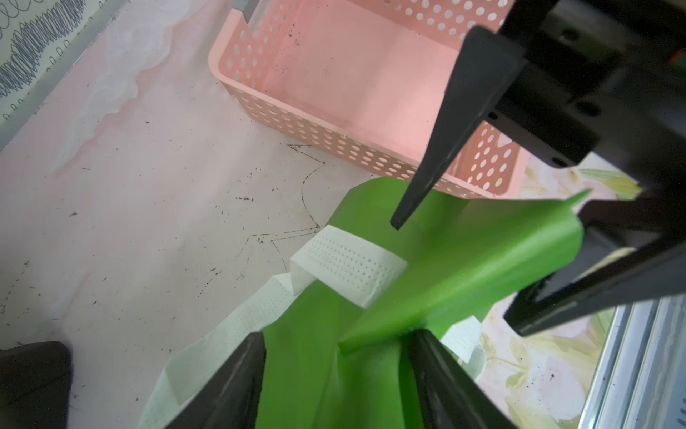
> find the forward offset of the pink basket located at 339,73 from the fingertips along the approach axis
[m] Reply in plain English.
0.283 m.
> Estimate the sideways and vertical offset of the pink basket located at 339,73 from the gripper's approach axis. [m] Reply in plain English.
Move the gripper 0.002 m to the right and 0.093 m up.
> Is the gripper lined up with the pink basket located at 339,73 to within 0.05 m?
nope
